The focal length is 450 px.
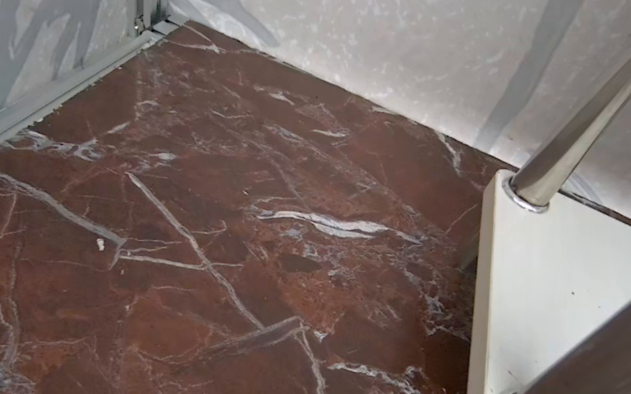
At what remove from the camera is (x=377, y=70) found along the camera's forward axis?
50.2cm

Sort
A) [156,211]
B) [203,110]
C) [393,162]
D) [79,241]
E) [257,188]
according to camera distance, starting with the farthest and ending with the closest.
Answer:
[393,162]
[203,110]
[257,188]
[156,211]
[79,241]

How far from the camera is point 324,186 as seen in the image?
0.358 meters

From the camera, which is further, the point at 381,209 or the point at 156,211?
the point at 381,209

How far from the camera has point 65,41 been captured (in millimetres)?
437

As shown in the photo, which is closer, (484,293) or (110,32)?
(484,293)

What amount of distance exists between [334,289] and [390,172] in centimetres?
14.3

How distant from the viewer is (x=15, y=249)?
0.782ft

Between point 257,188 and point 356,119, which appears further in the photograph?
point 356,119

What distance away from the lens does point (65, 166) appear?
11.52 inches

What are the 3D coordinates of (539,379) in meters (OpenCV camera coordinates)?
(0.085, 0.065, 0.169)

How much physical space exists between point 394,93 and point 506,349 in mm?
348

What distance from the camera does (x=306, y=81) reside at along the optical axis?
0.464 m

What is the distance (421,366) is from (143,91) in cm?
29.4

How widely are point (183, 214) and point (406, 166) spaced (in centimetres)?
20.7

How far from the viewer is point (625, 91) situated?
0.252m

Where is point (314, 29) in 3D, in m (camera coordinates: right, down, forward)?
(-0.003, -0.161, 0.500)

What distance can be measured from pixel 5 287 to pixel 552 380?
0.254 meters

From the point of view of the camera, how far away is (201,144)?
1.151ft

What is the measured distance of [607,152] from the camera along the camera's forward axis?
47.7 cm

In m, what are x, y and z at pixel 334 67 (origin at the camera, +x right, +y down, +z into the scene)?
(0.019, -0.128, 0.514)

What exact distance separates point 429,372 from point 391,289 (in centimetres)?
5.7

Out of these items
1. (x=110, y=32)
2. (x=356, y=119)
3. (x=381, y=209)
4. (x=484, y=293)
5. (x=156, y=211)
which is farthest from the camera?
(x=110, y=32)
